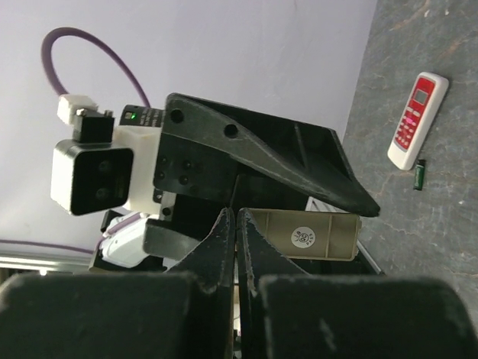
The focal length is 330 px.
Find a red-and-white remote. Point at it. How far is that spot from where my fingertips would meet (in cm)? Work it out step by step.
Where the fingertips would meet: at (236, 214), depth ≈ 15.0 cm
Red-and-white remote: at (424, 97), depth ≈ 43.7 cm
Forward = object depth − fingertip depth = 43.7 − 15.0 = 28.7 cm
Right of the fingertips ≈ 24.7 cm
Down from the fingertips ≈ -12.2 cm
Straight-line distance = √(forward² + right² + down²) = √(28.7² + 24.7² + (-12.2)²) = 39.8 cm
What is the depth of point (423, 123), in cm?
43.8
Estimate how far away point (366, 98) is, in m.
0.635
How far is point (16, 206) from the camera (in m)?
0.817
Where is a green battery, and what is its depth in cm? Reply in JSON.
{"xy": [421, 164], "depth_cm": 45.0}
